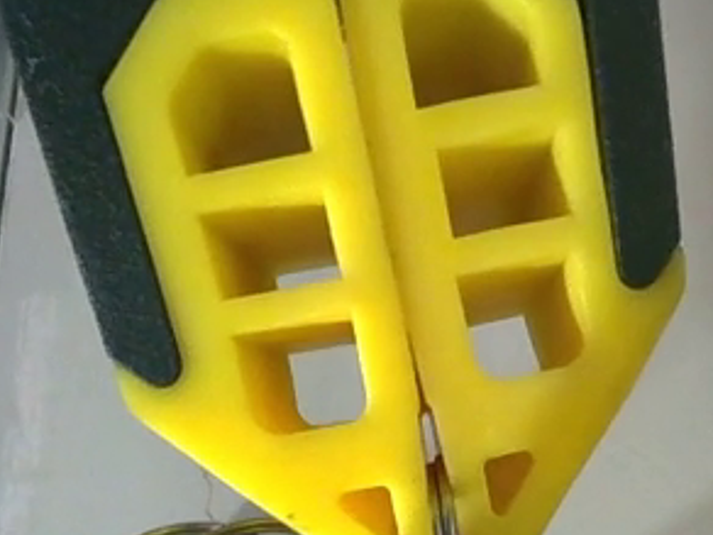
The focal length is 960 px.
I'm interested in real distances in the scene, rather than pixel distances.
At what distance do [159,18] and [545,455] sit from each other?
51 mm

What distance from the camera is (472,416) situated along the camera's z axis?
0.09 metres

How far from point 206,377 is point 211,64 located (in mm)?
27

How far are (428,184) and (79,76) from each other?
30 mm

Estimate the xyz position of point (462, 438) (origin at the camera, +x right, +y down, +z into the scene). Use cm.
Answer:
(1.0, 1.6, 8.8)

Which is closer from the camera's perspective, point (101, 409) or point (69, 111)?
point (69, 111)

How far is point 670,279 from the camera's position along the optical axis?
0.284ft

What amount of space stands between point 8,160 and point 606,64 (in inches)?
11.43

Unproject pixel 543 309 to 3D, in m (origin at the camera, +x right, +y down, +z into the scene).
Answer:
(0.019, 0.004, 0.095)

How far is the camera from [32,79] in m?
0.08

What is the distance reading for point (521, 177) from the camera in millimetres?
90

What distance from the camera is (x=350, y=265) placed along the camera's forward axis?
8.5 centimetres

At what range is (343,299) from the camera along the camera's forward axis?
0.280ft

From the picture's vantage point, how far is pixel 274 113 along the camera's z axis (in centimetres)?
9.2

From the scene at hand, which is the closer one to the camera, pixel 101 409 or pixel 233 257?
pixel 233 257

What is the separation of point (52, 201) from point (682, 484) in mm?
223

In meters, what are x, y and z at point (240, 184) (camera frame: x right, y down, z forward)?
(-0.010, -0.007, 0.084)

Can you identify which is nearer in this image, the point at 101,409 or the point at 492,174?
the point at 492,174

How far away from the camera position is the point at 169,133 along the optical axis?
0.275ft

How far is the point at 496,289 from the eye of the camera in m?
0.09

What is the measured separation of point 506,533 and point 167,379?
35 millimetres
